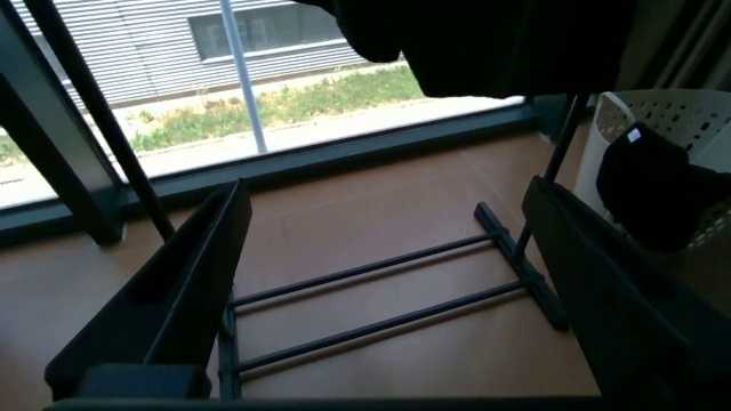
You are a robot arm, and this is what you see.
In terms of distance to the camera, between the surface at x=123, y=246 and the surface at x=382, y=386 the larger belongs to the surface at x=123, y=246.
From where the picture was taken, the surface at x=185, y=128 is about 1078 millimeters away.
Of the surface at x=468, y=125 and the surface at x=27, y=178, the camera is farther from the surface at x=468, y=125.
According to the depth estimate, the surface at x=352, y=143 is 1265 millimeters from the camera.
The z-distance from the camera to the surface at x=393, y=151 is 1263 millimeters.
